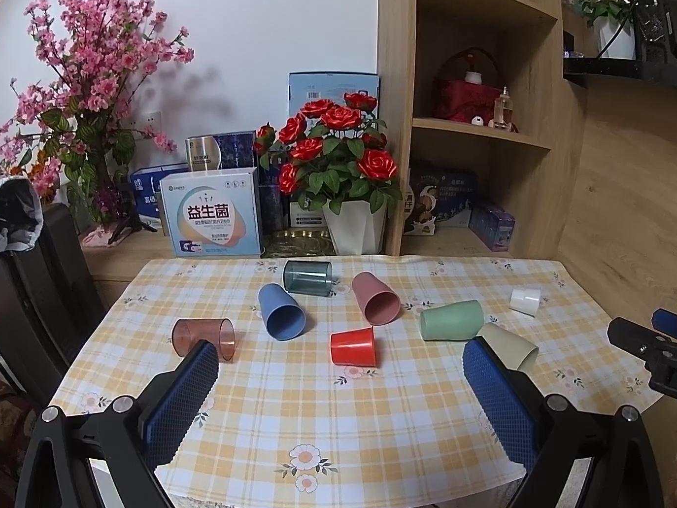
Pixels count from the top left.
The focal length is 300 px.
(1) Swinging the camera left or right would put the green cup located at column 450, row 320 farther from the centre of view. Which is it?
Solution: left
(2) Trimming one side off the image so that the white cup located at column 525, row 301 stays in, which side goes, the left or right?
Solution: left
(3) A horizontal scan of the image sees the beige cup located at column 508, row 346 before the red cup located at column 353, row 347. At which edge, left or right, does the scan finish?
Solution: left
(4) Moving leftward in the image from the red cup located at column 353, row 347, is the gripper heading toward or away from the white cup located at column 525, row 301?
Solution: away from
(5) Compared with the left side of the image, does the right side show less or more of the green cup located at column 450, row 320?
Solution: more
